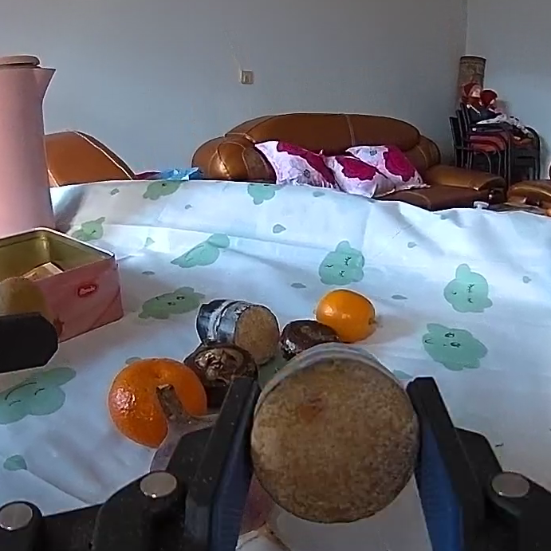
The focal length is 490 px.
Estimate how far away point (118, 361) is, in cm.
28.5
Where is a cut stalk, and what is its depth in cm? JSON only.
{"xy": [334, 439], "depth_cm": 9.6}
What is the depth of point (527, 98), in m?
4.101
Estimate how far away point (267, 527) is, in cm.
17.1
